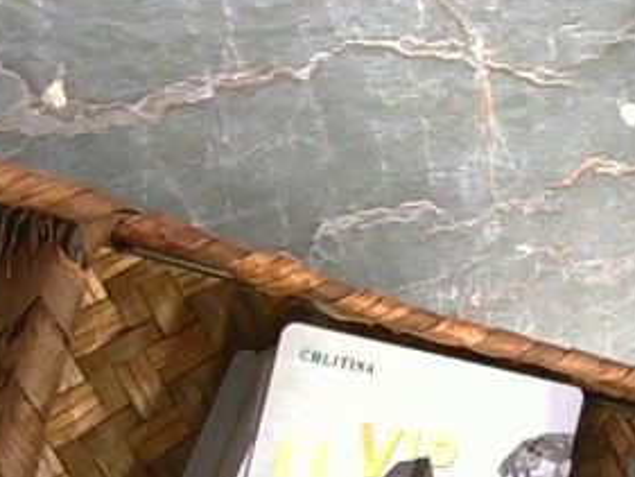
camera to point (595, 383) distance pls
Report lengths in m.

0.188 m

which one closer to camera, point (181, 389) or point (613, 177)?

Point (181, 389)

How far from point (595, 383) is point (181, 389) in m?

0.091 m

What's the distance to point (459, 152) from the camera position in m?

0.256 m

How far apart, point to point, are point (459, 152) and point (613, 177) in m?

0.055 m

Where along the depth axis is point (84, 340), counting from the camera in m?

0.214 m

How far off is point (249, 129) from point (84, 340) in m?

0.058 m

